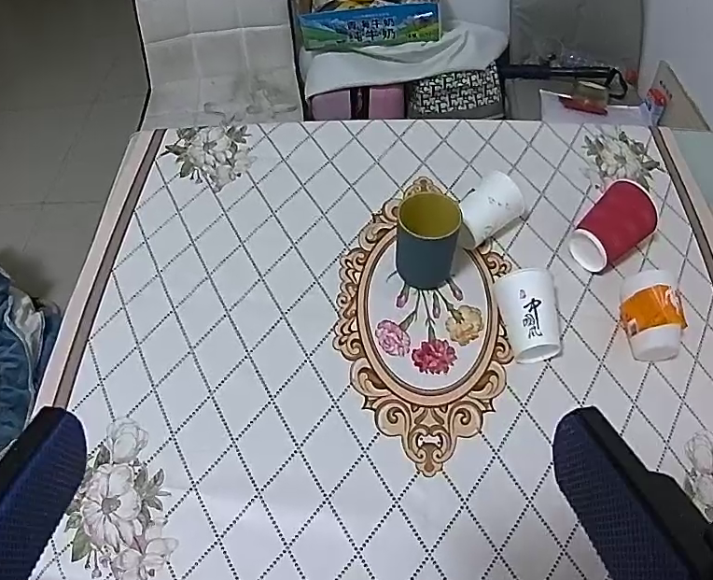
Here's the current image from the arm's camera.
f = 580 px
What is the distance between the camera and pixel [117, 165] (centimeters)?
190.7 cm.

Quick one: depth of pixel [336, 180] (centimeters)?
80.1 cm.

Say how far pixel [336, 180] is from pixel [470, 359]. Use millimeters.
326 mm.

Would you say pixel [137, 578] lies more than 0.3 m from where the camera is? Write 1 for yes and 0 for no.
1

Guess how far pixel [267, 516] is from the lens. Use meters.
0.537 m.

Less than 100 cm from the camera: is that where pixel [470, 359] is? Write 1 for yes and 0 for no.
1

